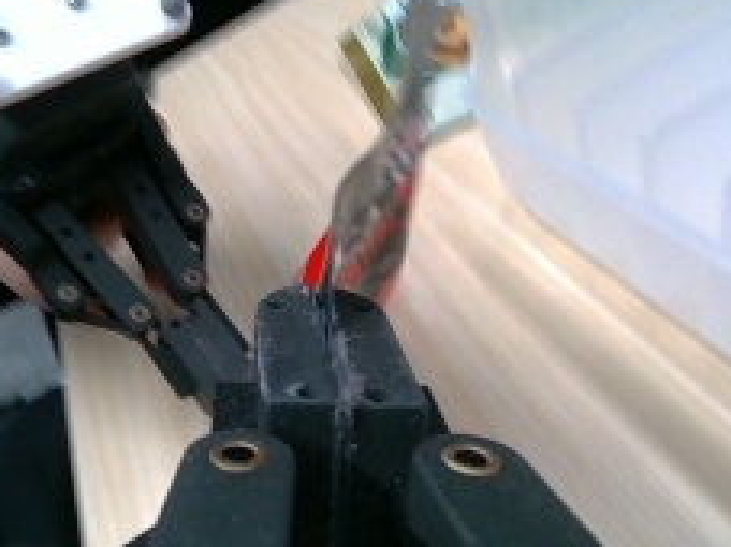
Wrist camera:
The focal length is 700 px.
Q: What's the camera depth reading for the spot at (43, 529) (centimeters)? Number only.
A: 28.8
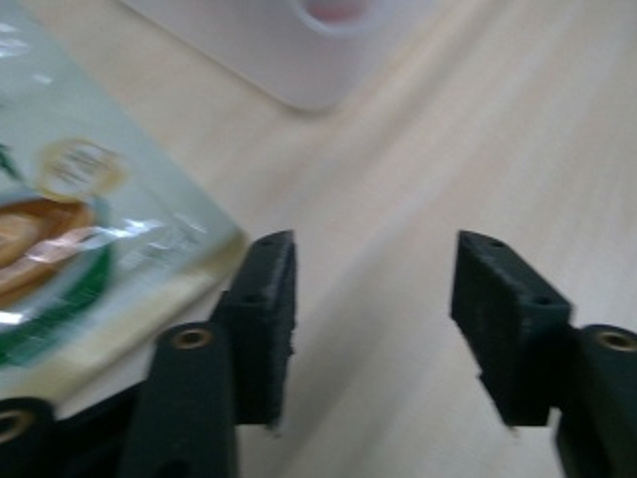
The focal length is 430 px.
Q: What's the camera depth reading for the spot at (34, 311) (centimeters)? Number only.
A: 13.4
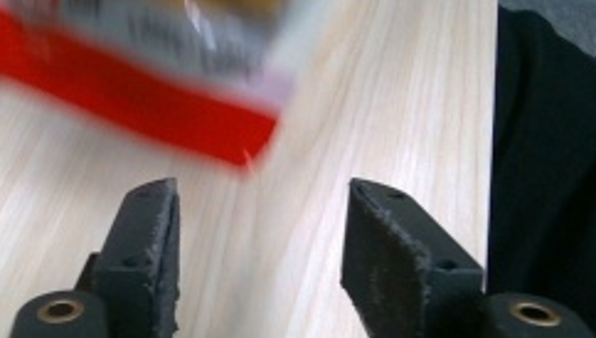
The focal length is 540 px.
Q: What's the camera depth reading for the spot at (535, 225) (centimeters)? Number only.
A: 28.6
